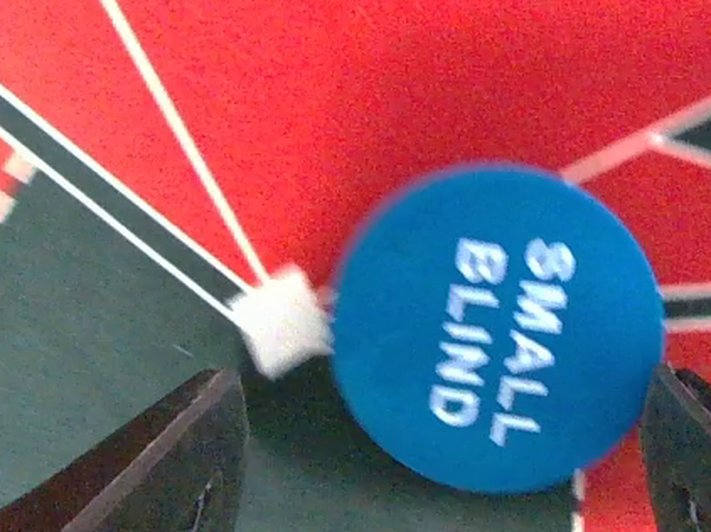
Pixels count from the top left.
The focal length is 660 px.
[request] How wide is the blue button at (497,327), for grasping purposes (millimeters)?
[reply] 44 millimeters
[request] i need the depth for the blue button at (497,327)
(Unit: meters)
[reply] 0.087 meters
